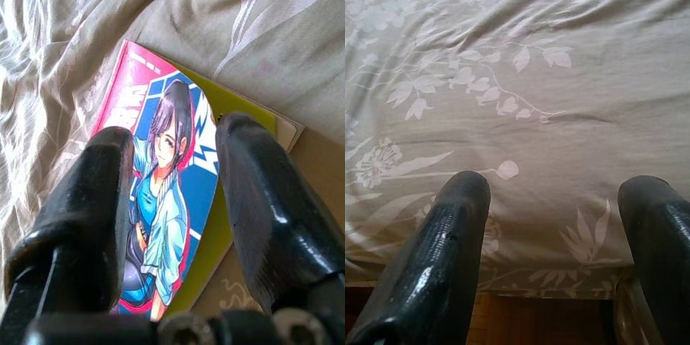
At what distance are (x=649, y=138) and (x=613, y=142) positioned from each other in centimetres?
3.3

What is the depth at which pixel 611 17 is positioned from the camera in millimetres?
346

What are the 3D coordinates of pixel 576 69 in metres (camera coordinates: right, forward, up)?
(0.066, 0.324, 0.116)

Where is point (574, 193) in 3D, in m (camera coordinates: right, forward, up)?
(0.053, 0.268, -0.019)

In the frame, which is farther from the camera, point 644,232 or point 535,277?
point 535,277

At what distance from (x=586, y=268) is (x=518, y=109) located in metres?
0.179

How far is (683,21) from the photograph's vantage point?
31.9 cm

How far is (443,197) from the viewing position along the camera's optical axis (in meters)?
0.081

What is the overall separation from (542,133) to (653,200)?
227mm

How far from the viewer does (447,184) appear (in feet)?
0.307

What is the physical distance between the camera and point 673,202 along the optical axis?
7.3 centimetres

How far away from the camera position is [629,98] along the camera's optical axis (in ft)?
0.960

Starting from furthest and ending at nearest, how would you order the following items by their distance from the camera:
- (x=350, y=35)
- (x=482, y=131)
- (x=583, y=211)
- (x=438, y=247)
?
1. (x=350, y=35)
2. (x=482, y=131)
3. (x=583, y=211)
4. (x=438, y=247)

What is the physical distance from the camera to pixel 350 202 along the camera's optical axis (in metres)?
0.327

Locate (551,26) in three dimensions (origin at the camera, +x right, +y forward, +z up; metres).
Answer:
(0.042, 0.363, 0.184)

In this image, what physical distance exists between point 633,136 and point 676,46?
12.6 cm

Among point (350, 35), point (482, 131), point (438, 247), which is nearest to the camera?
point (438, 247)

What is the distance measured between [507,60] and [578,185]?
18.6 cm

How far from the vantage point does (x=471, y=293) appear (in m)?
0.076

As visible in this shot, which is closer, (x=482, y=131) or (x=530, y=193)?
(x=530, y=193)

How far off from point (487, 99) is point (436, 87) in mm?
74

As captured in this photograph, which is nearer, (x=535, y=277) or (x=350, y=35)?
(x=535, y=277)

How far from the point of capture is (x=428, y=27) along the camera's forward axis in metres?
0.415
